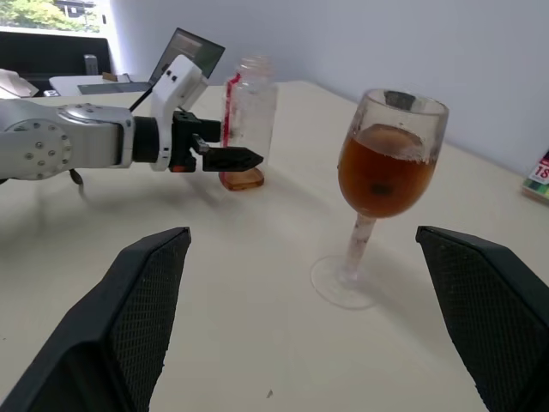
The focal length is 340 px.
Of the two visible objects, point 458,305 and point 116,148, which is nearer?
point 458,305

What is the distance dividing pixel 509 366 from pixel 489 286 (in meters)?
0.01

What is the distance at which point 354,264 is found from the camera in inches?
11.72

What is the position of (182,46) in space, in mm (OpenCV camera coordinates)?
(-247, -450, 938)

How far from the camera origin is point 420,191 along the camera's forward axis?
233 mm

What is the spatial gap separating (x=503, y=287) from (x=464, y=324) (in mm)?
17

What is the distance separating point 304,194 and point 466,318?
0.36m

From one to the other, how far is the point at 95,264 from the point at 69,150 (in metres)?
0.10

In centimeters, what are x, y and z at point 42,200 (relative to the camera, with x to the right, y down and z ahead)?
(-24.2, -0.7, 35.3)

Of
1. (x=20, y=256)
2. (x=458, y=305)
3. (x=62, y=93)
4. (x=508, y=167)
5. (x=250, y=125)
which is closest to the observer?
(x=458, y=305)

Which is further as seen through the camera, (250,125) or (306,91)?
(306,91)

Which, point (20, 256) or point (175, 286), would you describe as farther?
point (20, 256)

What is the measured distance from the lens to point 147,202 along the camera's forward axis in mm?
374

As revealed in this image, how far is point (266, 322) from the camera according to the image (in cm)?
26.4

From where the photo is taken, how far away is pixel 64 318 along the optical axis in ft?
0.20

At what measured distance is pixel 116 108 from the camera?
1.052 feet

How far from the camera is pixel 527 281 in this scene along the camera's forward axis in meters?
0.07

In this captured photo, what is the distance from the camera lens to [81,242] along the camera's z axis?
0.31 meters

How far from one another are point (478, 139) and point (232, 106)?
0.51m

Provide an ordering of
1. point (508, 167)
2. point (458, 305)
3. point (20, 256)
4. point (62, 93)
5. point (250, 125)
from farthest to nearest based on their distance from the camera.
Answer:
point (62, 93), point (508, 167), point (250, 125), point (20, 256), point (458, 305)

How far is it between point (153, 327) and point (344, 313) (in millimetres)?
235

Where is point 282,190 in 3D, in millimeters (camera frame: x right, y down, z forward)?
(16, -20, 432)

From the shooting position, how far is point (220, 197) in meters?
0.40
